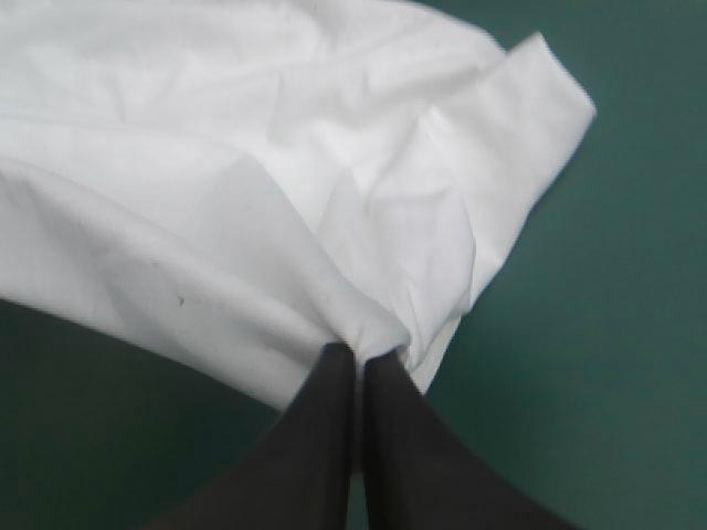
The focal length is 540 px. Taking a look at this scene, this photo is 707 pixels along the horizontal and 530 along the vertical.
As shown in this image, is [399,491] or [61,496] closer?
[399,491]

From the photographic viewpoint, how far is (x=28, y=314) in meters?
0.31

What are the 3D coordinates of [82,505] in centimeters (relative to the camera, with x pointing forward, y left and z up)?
(28.8, 14.1, -13.9)

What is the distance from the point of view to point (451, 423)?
25.7 centimetres

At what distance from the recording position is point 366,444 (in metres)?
0.10

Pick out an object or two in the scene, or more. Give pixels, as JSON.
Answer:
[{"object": "T-shirt", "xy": [277, 178]}]

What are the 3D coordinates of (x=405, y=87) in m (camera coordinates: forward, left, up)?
(0.280, -0.027, 0.078)

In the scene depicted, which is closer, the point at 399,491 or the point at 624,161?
the point at 399,491

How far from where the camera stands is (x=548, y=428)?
247mm

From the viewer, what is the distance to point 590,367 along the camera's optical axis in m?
0.25

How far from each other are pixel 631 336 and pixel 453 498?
0.21 meters

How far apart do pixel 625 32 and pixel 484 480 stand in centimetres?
27.3

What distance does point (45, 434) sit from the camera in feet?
0.98

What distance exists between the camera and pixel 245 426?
0.27 metres

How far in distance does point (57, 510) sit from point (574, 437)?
0.26m

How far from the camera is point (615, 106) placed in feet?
0.89

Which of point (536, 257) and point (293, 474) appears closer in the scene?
point (293, 474)

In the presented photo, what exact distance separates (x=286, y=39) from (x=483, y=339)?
0.19m
